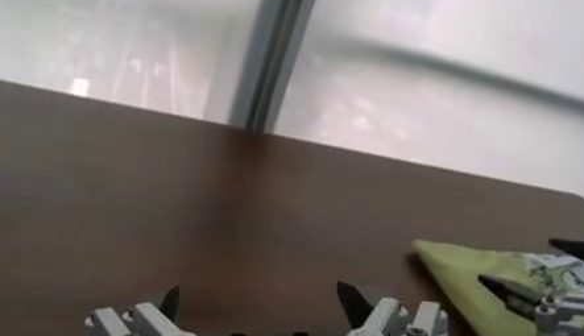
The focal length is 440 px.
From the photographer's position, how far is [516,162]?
3.401 feet

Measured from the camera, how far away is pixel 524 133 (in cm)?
100.3

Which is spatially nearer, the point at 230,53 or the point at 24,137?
the point at 24,137

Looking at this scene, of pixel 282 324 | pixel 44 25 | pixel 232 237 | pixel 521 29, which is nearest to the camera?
pixel 282 324

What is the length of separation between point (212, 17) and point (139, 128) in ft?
0.869

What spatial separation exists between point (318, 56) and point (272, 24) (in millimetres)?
107

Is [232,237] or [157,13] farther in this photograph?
[157,13]

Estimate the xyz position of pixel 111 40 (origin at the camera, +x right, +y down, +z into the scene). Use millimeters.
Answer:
(-299, -211, 697)

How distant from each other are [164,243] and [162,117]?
0.906 feet

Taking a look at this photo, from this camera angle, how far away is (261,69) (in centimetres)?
78.6

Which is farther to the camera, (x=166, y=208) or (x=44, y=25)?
(x=44, y=25)

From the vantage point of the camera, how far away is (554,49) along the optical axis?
0.918m

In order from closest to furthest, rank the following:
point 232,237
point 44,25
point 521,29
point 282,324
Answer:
point 282,324 → point 232,237 → point 44,25 → point 521,29

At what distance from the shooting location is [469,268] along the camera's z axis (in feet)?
1.612

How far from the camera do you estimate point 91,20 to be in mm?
676

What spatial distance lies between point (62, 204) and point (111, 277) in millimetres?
105

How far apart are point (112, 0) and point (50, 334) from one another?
562 mm

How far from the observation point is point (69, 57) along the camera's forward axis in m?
0.690

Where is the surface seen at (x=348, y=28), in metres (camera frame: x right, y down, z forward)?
(0.098, -0.247, 0.798)

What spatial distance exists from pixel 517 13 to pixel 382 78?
26.8 centimetres

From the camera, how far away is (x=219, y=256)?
39.9 centimetres

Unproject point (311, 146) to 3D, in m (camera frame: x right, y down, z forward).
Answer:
(0.028, -0.032, 0.683)

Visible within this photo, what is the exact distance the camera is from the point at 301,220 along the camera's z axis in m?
0.497
